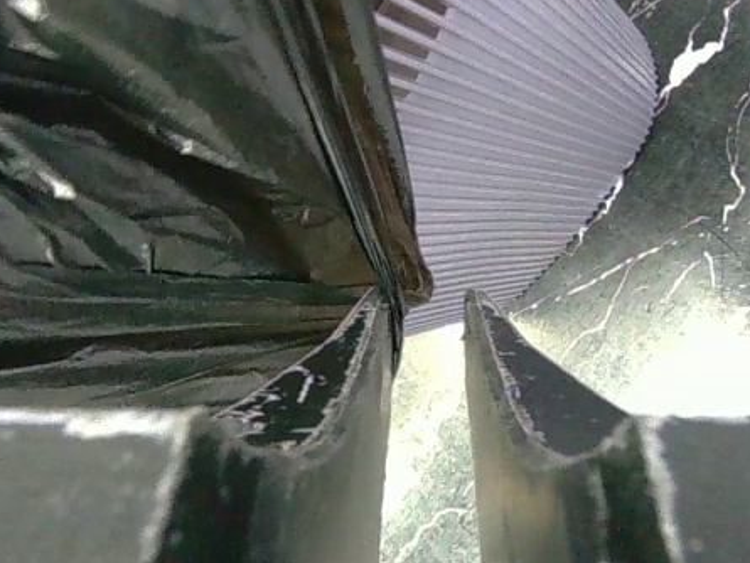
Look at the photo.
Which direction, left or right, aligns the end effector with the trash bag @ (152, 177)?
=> Left
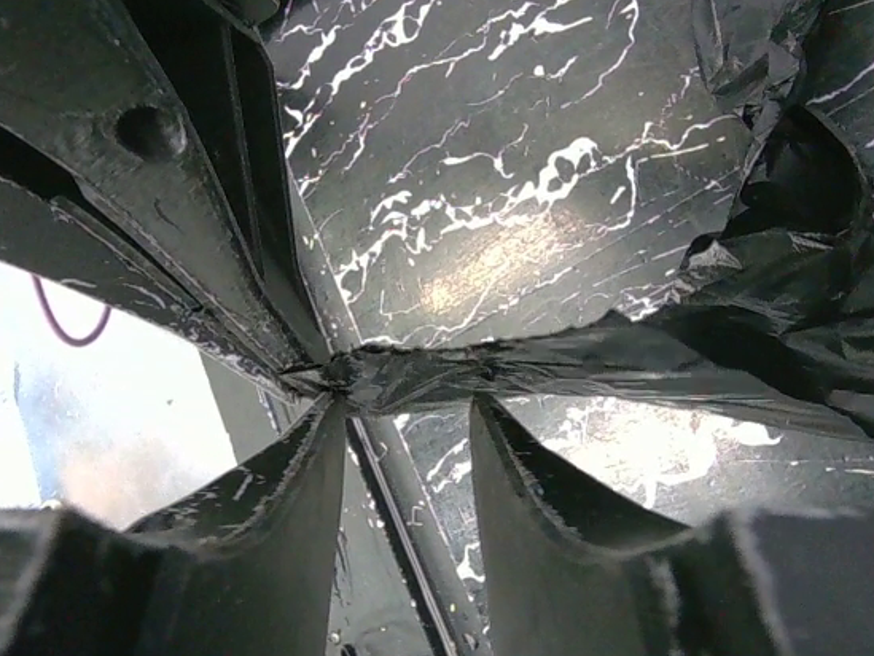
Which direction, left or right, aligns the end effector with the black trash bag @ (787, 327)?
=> Right
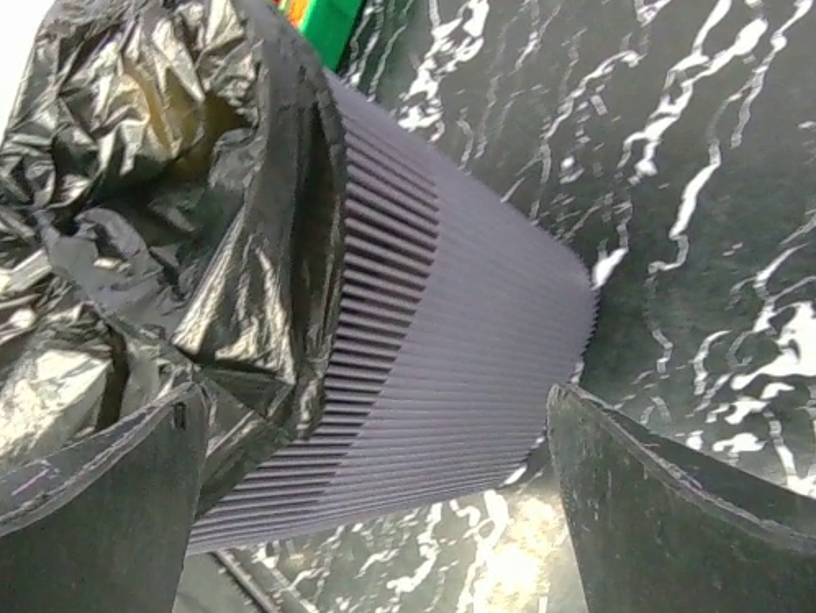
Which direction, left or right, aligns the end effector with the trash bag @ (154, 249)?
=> Left
